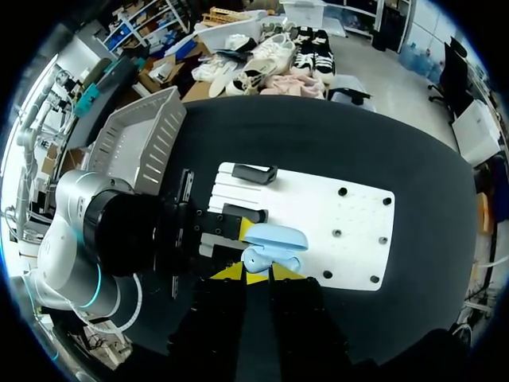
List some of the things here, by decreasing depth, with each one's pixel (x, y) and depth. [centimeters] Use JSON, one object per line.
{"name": "white sneaker", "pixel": [208, 70], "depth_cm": 64.6}
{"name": "white sneaker", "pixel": [254, 74], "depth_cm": 52.1}
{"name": "gray plastic basket", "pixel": [134, 145], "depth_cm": 36.9}
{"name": "white plastic board", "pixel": [347, 227], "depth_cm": 21.5}

